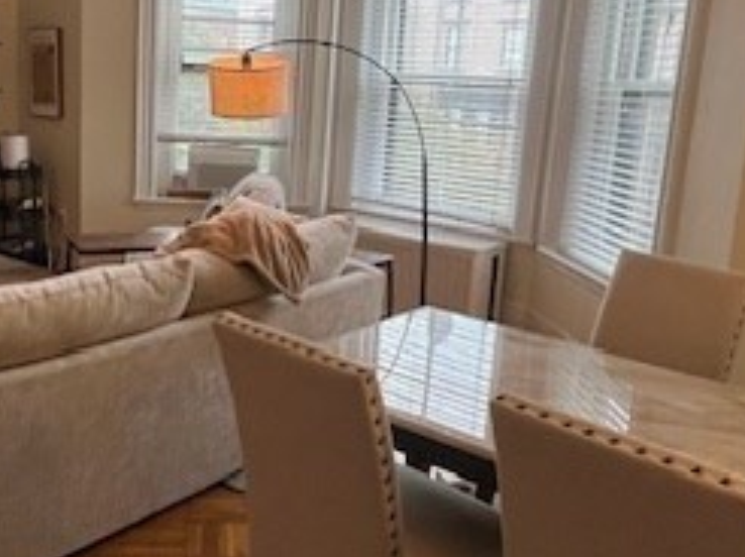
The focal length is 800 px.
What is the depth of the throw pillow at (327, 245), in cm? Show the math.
Opposite edges: (325, 214), (325, 282)
Actual size ≈ 24.0 cm
Size in pixels = 282 − 214 = 68 px
Distance from the camera = focal length × actual size ÷ size in pixels = 800 × 24.0 ÷ 68 = 282.4 cm
